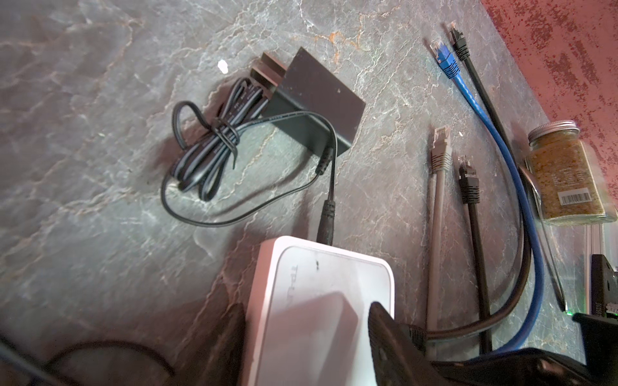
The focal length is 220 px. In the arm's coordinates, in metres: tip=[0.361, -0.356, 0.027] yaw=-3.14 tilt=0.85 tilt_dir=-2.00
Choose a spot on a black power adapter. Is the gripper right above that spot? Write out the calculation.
Black power adapter: at (303, 86)
Going straight down, the gripper lands at: (304, 317)
Error right in the image ~ -0.005 m
Error up in the image ~ 0.102 m
Image right, in the arm's axes = (cos(yaw), sin(yaw)) = (cos(-3.14), sin(-3.14)) = (-1.000, -0.002)
Image up, in the arm's axes = (-sin(yaw), cos(yaw)) = (0.002, -1.000)
Move = error right * image right + error up * image up = -0.005 * (-1.000, -0.002) + 0.102 * (0.002, -1.000) = (0.005, -0.102) m
New position = tip + move = (0.361, -0.356) + (0.005, -0.102) = (0.366, -0.458) m
Length of the move = sqrt(0.005**2 + (-0.102)**2) = 0.102 m
Lined up (within 0.02 m)? 0.102 >= 0.02, so no
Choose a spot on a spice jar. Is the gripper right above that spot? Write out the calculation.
Spice jar: at (561, 160)
Going straight down, the gripper lands at: (304, 317)
Error right in the image ~ 0.323 m
Error up in the image ~ 0.124 m
Image right, in the arm's axes = (cos(yaw), sin(yaw)) = (cos(-3.14), sin(-3.14)) = (-1.000, -0.002)
Image up, in the arm's axes = (-sin(yaw), cos(yaw)) = (0.002, -1.000)
Move = error right * image right + error up * image up = 0.323 * (-1.000, -0.002) + 0.124 * (0.002, -1.000) = (-0.323, -0.125) m
New position = tip + move = (0.361, -0.356) + (-0.323, -0.125) = (0.038, -0.481) m
Length of the move = sqrt((-0.323)**2 + (-0.125)**2) = 0.346 m
Lined up (within 0.02 m)? 0.346 >= 0.02, so no
